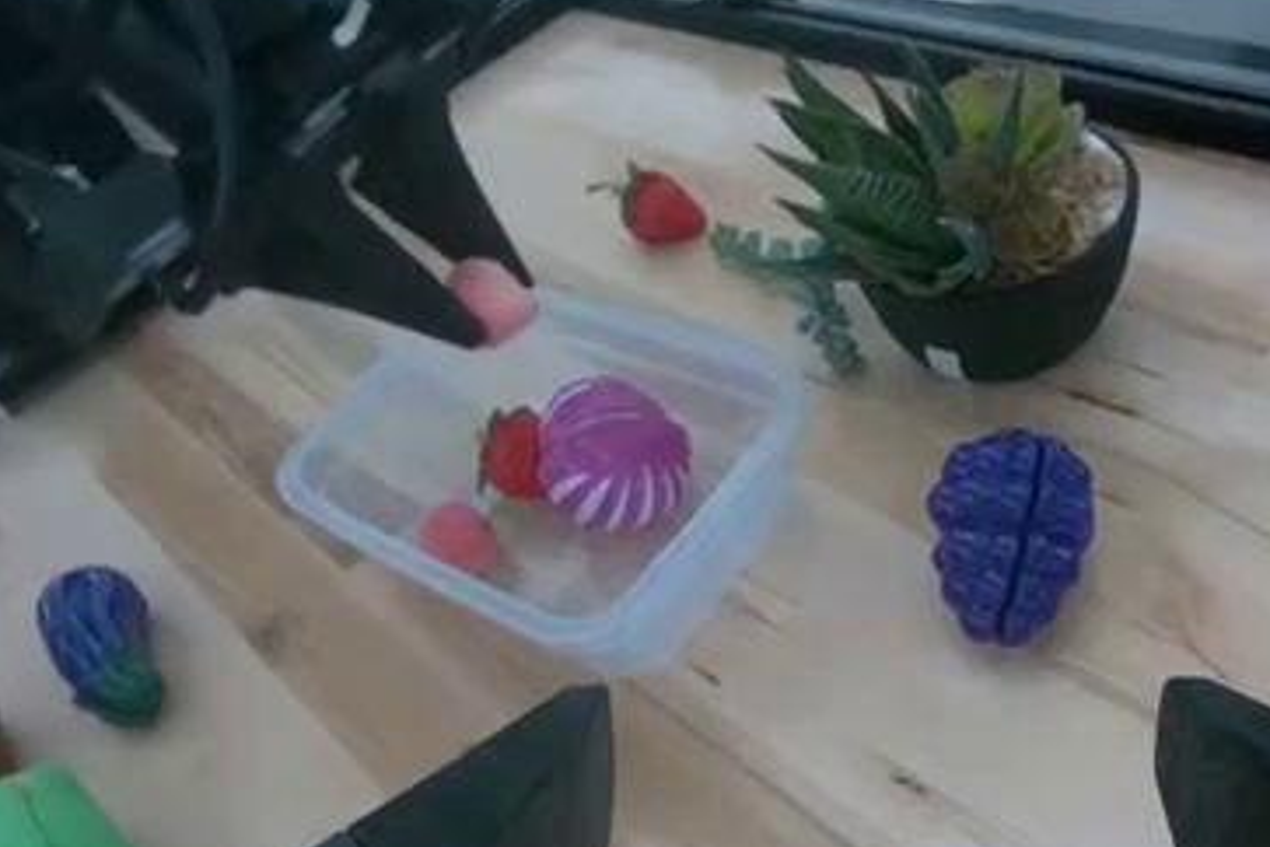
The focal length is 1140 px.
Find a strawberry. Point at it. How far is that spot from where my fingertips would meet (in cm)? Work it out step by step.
Where the fingertips would meet: pixel (892, 720), depth ≈ 10.9 cm
Strawberry: pixel (505, 456), depth ≈ 40.9 cm
Ahead = object depth - fingertip depth = 40.9 - 10.9 = 30.0 cm
Right of the fingertips ≈ -11.0 cm
Down from the fingertips ≈ -4.4 cm
Straight-line distance = √(ahead² + right² + down²) = √(30.0² + (-11.0)² + (-4.4)²) = 32.3 cm
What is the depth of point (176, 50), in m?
0.32
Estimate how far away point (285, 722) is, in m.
0.40
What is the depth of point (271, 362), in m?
0.55
